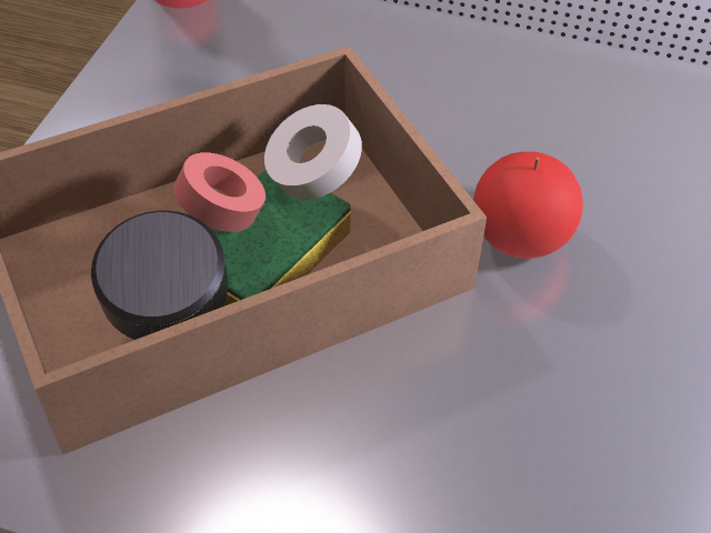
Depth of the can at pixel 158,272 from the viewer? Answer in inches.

Approximately 24.7in.

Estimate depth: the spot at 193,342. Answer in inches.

It's roughly 23.5in from the lens.

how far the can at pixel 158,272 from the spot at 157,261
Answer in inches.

Straight line: 0.3in.

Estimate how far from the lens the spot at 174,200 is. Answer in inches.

Somewhere near 29.7in.

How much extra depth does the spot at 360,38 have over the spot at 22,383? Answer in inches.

It's 9.5in farther away.

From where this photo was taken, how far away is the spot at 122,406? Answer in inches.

24.0in from the camera.

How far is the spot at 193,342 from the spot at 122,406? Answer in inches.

Around 2.5in, point to point.

